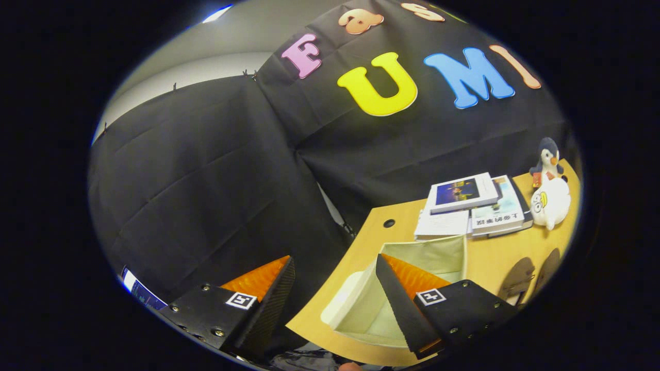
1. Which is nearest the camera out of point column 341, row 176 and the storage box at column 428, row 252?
The storage box at column 428, row 252
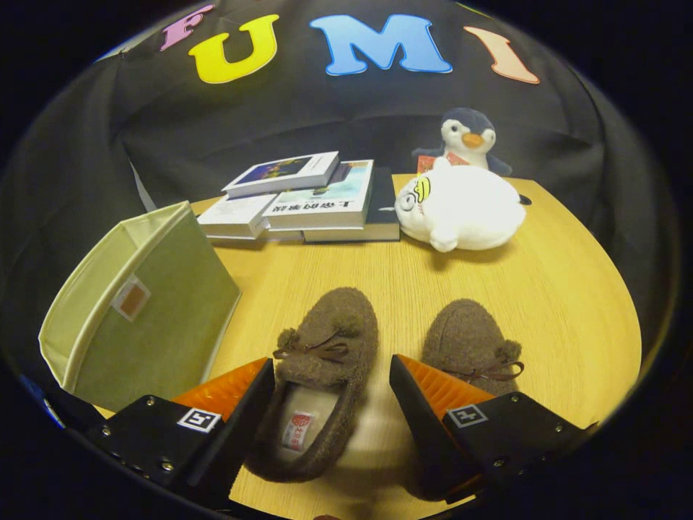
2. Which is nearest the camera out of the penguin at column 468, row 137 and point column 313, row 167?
The penguin at column 468, row 137
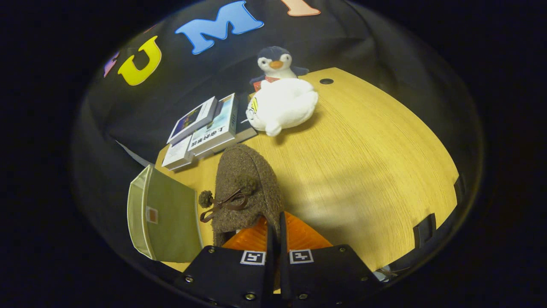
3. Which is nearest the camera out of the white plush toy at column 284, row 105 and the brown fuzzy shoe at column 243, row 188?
The brown fuzzy shoe
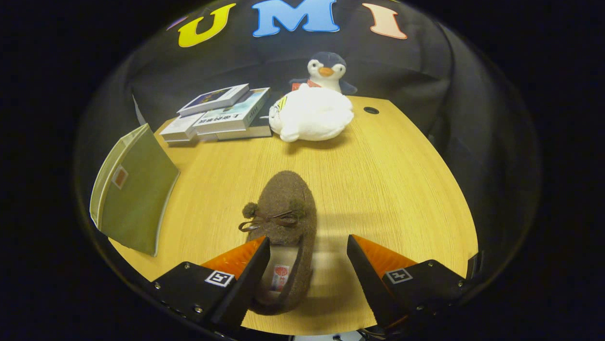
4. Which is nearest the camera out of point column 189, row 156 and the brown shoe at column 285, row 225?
The brown shoe at column 285, row 225
